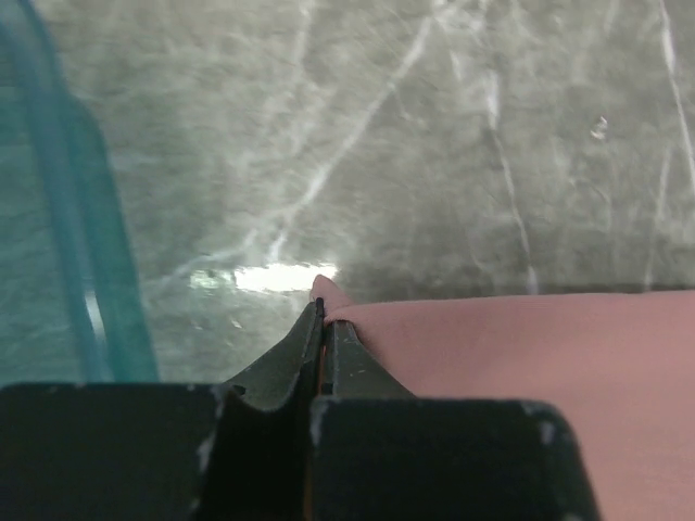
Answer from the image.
The camera sees the surface at (62, 354) at a depth of 23.8cm.
The depth of the surface at (70, 73) is 24.1cm.
Seen from the camera, the surface at (593, 258) lies at a depth of 23.0cm.
The surface at (80, 25) appears at a camera distance of 24.1cm.
Relative to the camera, the surface at (266, 212) sits at a depth of 23.6cm.
Relative to the camera, the surface at (554, 330) sits at a depth of 22.6cm.
The depth at the surface at (467, 266) is 23.2cm.
